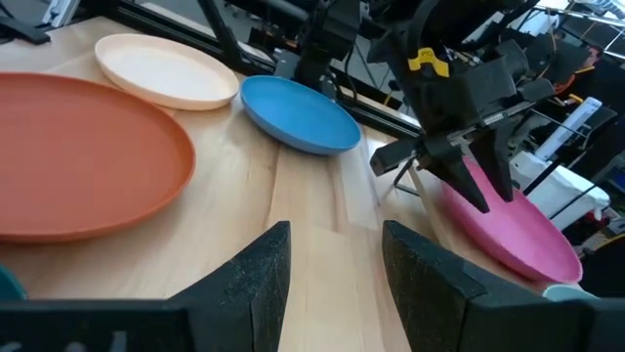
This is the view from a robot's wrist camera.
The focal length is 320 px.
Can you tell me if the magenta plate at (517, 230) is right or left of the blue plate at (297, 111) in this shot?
right
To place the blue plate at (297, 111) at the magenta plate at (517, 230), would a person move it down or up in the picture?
down
